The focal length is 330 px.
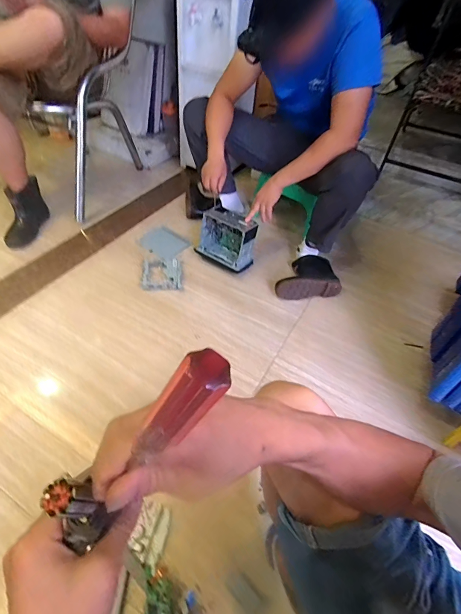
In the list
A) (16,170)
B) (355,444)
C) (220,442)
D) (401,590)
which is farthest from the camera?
(16,170)

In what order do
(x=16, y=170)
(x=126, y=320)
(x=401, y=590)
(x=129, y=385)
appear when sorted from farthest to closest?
1. (x=16, y=170)
2. (x=126, y=320)
3. (x=129, y=385)
4. (x=401, y=590)

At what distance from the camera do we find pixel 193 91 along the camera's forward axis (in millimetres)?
1393

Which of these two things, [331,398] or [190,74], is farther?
[190,74]

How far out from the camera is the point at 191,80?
1.366 meters

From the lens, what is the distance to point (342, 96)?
0.863m

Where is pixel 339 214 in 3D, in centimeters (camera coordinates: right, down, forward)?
(34.2, -29.0, 103.5)

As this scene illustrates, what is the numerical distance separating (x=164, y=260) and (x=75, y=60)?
2.214 feet

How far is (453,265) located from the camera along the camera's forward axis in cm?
127.4

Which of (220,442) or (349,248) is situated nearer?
(220,442)

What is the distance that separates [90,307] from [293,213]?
90.5cm

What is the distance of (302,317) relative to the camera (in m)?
1.083

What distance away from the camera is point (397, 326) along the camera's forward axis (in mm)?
1101

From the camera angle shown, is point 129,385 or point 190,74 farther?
point 190,74

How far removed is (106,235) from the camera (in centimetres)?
139.8

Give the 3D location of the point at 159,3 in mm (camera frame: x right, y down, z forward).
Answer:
(-292, -1257, 1371)

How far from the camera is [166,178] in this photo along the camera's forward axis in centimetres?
162.6

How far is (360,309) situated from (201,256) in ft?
1.949

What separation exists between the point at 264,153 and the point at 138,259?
0.606m

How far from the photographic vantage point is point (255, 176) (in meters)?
1.570

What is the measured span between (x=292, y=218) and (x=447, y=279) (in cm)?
64.5

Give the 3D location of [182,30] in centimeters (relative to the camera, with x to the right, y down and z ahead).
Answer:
(-18.2, -104.6, 125.5)

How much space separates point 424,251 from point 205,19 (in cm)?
119.2
